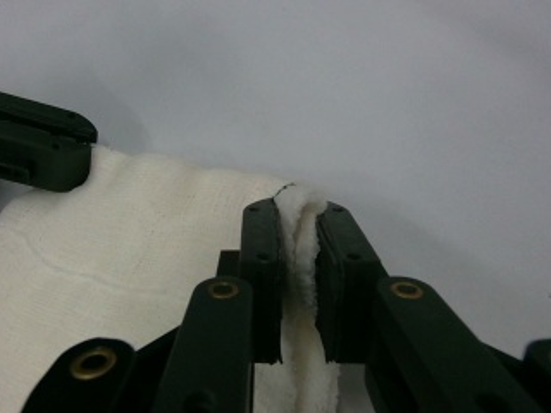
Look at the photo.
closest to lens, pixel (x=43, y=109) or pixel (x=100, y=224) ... Pixel (x=100, y=224)
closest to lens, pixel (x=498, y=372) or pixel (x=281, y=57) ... Pixel (x=498, y=372)
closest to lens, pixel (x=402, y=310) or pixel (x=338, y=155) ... Pixel (x=402, y=310)
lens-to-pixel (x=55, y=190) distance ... 14cm
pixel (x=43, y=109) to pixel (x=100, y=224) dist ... 7cm
